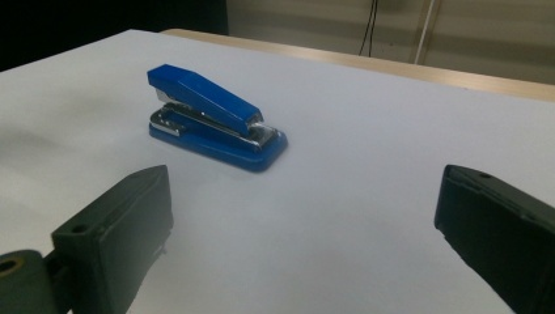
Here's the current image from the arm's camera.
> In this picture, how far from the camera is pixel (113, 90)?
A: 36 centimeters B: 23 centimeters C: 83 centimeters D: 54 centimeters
A
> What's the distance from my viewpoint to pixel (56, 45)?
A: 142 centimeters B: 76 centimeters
B
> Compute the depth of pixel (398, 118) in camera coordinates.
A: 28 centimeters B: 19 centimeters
A
